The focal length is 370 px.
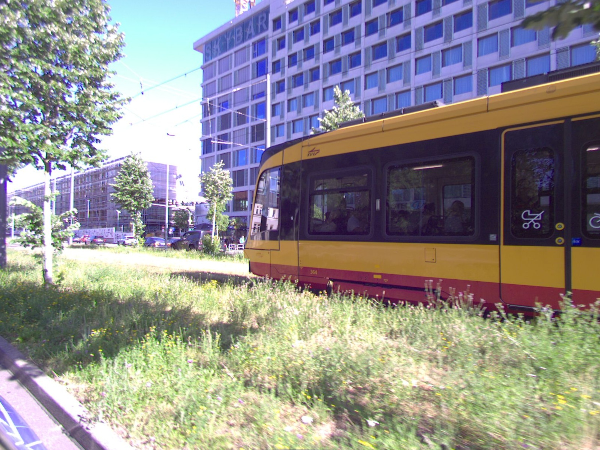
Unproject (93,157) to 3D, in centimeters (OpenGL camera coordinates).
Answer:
(-499, 159, -908)

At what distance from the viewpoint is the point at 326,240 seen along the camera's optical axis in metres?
7.00

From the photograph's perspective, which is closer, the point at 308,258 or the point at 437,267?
the point at 437,267

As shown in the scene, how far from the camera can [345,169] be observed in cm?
675

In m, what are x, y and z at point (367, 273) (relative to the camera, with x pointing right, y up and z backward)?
(1.16, -0.82, -6.43)

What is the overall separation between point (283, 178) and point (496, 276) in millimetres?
4395

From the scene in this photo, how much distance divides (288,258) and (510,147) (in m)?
4.37

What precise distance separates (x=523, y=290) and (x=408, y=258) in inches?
64.0

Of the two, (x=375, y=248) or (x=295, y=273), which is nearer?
(x=375, y=248)

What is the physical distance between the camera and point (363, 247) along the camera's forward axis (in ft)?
21.3

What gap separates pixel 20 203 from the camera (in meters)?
7.82

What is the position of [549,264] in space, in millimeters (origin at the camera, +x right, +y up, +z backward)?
(3159, -479, -4719)

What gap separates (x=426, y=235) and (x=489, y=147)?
1.51 m

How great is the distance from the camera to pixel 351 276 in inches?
263

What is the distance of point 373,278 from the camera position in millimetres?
6346

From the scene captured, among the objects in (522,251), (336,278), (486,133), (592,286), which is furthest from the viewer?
(336,278)

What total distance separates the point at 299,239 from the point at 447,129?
3.35 metres

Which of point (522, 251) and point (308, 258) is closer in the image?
point (522, 251)

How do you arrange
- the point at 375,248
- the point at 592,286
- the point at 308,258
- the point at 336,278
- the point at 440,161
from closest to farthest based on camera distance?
the point at 592,286 → the point at 440,161 → the point at 375,248 → the point at 336,278 → the point at 308,258

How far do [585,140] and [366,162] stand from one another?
3.06m

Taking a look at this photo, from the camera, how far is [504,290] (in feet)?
16.6

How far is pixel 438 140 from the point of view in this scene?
566cm

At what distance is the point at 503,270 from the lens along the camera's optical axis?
16.6 feet
